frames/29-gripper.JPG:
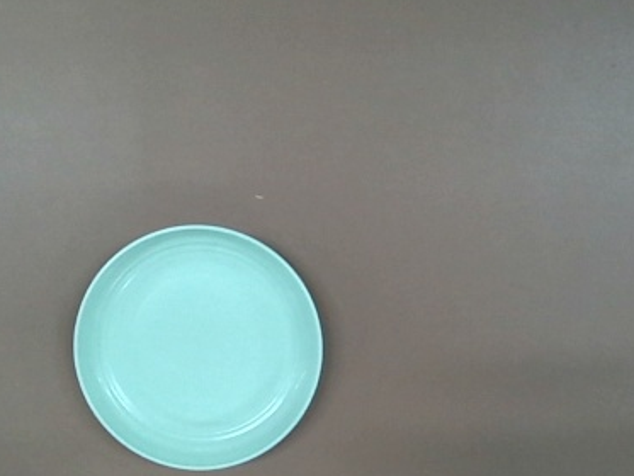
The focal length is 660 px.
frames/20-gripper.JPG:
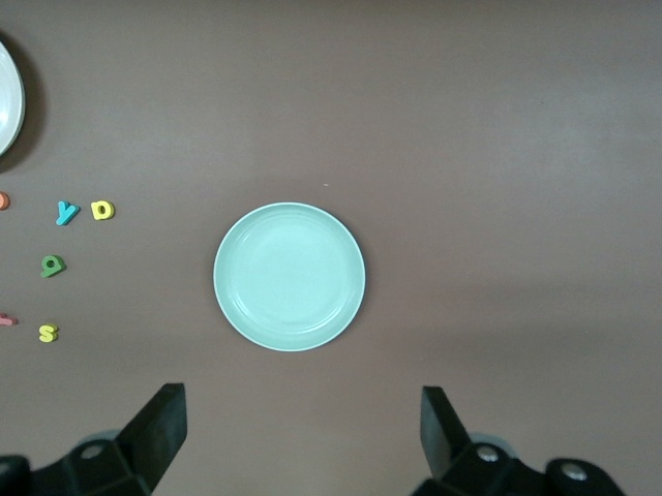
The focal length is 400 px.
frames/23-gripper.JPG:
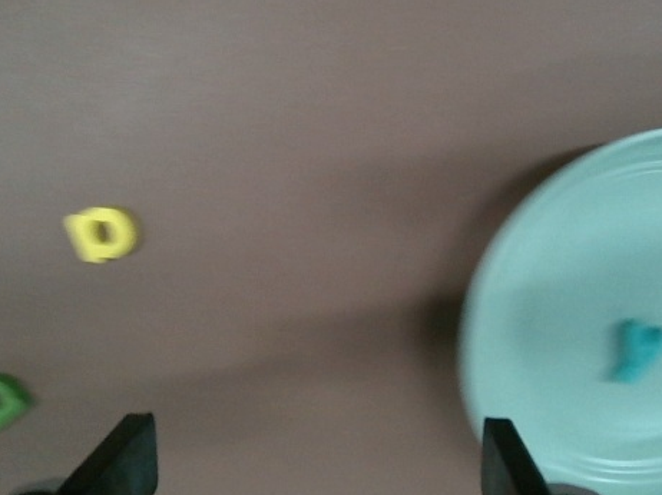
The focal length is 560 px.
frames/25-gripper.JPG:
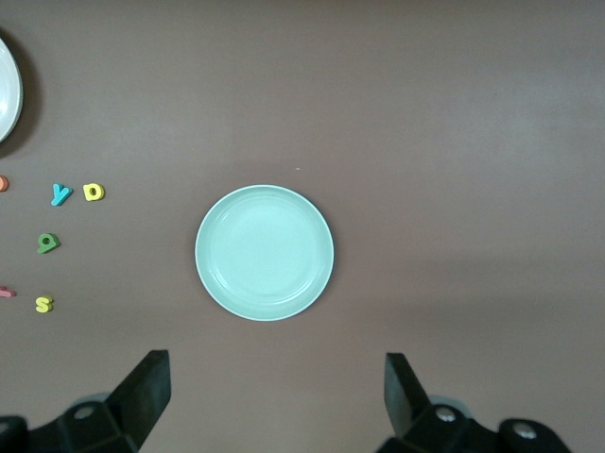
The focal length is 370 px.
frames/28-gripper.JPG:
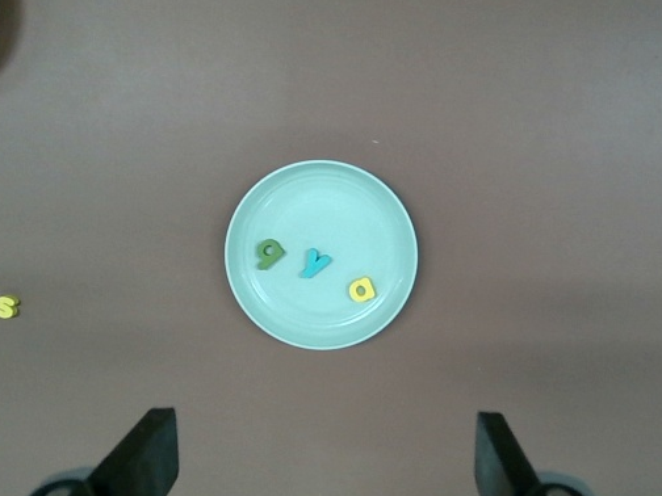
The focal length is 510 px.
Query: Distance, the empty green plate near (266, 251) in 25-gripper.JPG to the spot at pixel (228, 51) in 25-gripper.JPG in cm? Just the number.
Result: 29.0
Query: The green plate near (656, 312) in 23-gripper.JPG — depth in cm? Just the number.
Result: 26.5
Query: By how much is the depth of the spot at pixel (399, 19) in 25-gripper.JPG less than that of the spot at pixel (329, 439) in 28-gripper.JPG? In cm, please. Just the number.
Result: 8.2
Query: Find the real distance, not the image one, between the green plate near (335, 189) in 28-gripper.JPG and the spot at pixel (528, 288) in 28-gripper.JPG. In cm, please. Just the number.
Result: 23.3
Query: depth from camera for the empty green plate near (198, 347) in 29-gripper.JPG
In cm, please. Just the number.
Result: 53.1
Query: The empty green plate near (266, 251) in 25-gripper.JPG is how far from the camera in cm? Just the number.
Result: 54.2
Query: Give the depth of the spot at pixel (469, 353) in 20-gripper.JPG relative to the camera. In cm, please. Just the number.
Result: 55.4
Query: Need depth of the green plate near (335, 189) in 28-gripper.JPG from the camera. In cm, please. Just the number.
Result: 52.7
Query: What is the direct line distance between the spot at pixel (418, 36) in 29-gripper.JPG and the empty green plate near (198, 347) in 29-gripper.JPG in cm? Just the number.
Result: 30.4
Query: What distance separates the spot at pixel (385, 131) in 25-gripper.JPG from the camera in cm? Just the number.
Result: 52.1
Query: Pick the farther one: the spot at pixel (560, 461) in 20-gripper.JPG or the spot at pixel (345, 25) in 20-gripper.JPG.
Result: spot at pixel (345, 25) in 20-gripper.JPG
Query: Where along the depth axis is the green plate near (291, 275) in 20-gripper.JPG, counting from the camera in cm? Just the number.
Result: 54.2
